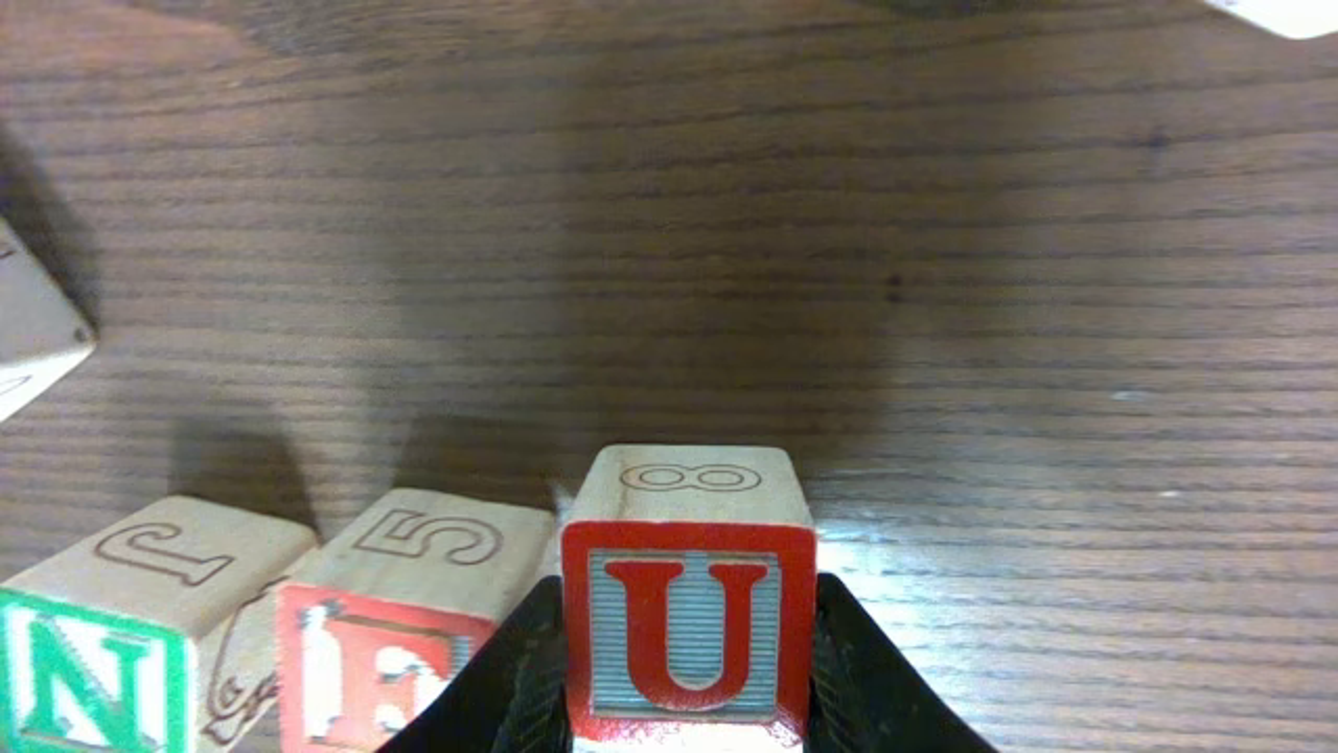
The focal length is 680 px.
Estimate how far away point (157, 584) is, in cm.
9.7
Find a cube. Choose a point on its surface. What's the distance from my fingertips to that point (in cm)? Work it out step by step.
Where the fingertips would meet: at (667, 617), depth ~ 9.5 cm
Cube: at (690, 542), depth ~ 7.6 cm
Ahead = object depth - fingertip depth = 7.6 - 9.5 = -1.9 cm
Right of the fingertips ~ 0.3 cm
Down from the fingertips ~ -1.5 cm
Straight-line distance = sqrt(ahead**2 + right**2 + down**2) = sqrt((-1.9)**2 + 0.3**2 + (-1.5)**2) = 2.4 cm
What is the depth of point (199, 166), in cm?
10.4
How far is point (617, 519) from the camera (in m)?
0.077
